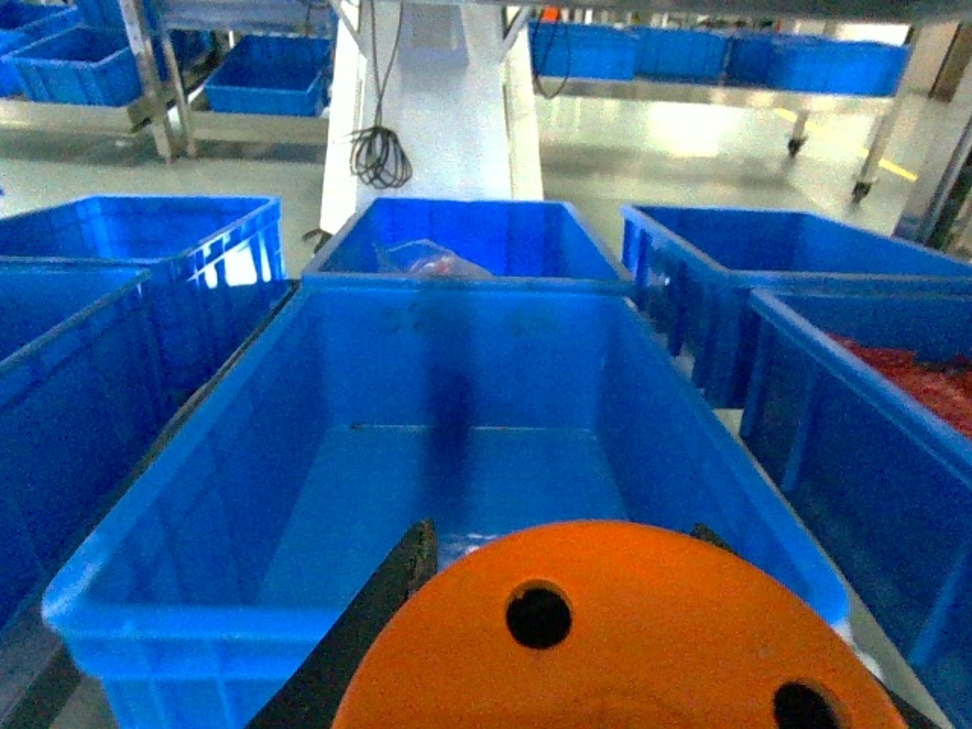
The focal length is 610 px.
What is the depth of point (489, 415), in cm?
66.2
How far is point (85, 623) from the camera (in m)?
0.223
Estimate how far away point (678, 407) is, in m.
0.426
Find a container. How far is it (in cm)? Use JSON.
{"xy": [488, 410], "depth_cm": 66.0}
